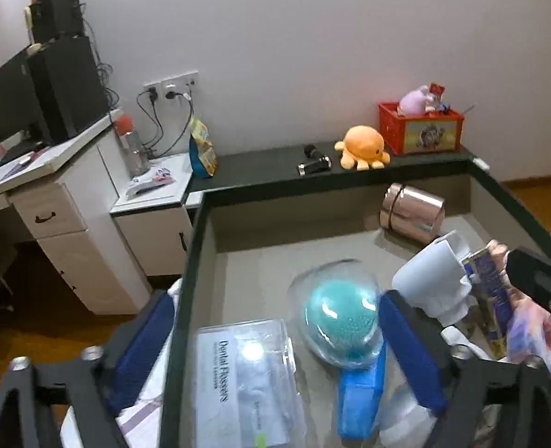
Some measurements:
Can you see the tray? Return a boolean.
True

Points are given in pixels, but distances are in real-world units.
Work out how far the point at (x=105, y=324) is from the point at (x=428, y=330).
132.3 centimetres.

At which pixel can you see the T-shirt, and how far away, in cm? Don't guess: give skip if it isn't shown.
skip

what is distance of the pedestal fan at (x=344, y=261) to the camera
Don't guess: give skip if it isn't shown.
skip

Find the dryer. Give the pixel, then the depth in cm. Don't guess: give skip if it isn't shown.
skip

